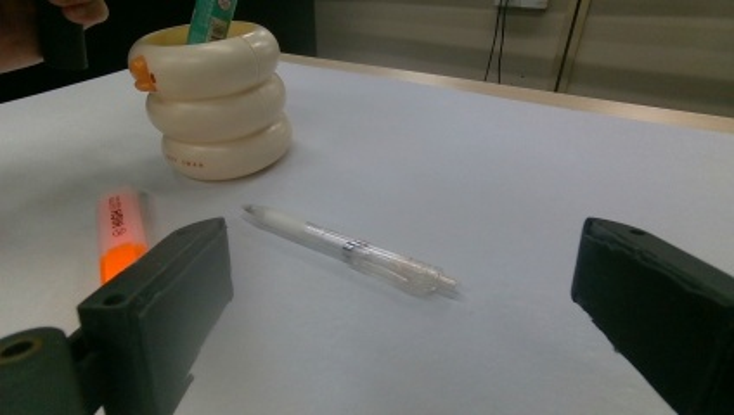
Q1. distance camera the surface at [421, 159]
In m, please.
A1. around 0.300m

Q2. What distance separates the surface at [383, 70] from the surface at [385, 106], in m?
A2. around 0.201m

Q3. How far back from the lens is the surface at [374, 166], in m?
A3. around 0.295m

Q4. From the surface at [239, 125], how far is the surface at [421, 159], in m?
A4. around 0.139m

